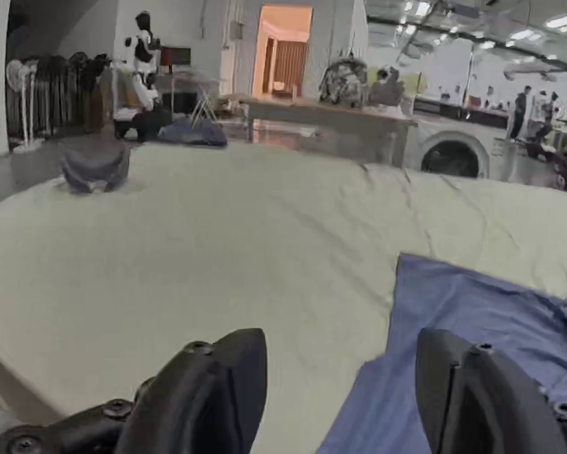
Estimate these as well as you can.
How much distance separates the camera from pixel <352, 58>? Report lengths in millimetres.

I'd estimate 1540 millimetres.

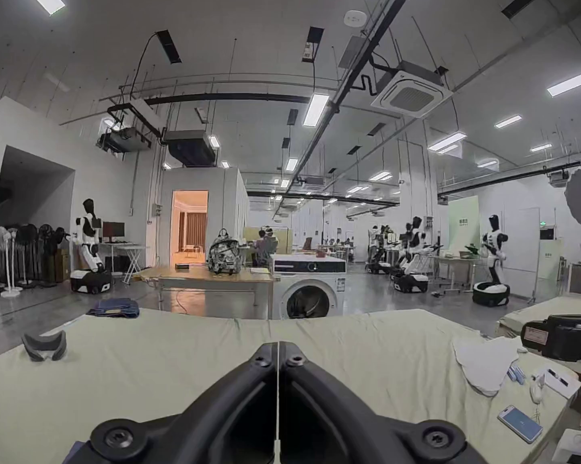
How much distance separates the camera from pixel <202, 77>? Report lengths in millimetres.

I'd estimate 4989 millimetres.

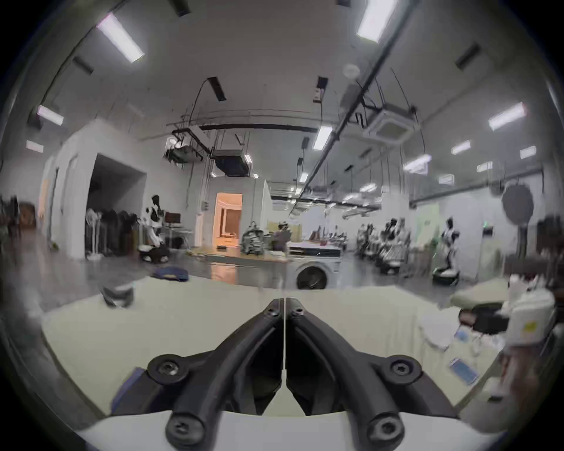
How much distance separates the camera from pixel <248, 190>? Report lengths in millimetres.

I'd estimate 6745 millimetres.

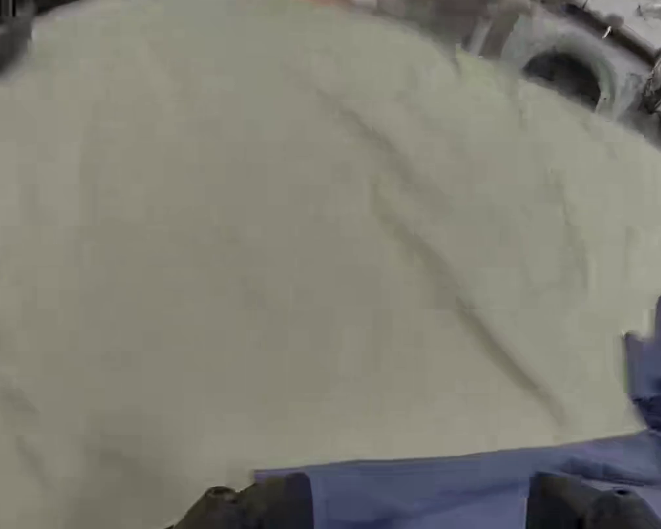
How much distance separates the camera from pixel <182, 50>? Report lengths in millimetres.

I'd estimate 375 millimetres.

